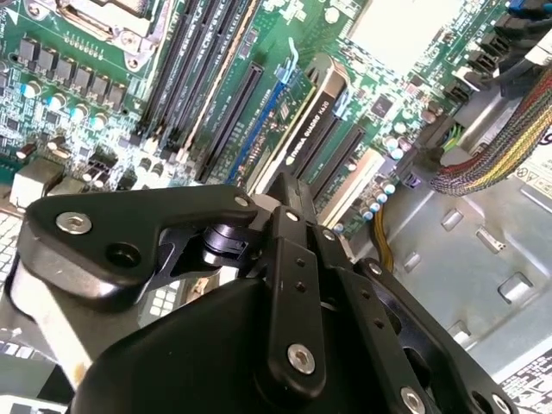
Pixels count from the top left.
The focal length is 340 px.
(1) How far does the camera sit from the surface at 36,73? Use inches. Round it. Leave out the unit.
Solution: 8
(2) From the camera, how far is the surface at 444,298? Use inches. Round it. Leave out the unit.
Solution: 8
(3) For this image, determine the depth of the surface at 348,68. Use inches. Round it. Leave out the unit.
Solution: 9
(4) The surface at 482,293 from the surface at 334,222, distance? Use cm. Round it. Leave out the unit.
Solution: 11
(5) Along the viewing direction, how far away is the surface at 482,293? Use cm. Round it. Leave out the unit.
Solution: 18
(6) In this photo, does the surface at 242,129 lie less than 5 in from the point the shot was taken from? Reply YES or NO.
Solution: NO.
